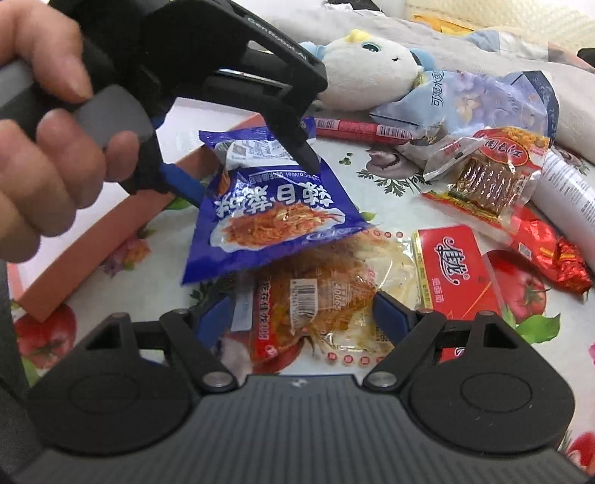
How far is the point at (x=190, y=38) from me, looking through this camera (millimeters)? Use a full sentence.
The range from the camera to the point at (x=190, y=38) is 90 millimeters.
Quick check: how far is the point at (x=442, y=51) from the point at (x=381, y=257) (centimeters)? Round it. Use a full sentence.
The 3D distance between the point at (x=442, y=51) and the point at (x=381, y=257) comes to 48 centimeters.
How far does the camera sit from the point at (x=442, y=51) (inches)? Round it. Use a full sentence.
The depth of the point at (x=442, y=51) is 15 inches.
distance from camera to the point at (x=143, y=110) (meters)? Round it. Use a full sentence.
The z-distance from the camera to the point at (x=143, y=110) is 0.11 meters.
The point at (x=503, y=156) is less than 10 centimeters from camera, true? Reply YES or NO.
NO
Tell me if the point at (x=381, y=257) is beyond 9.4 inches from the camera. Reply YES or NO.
NO
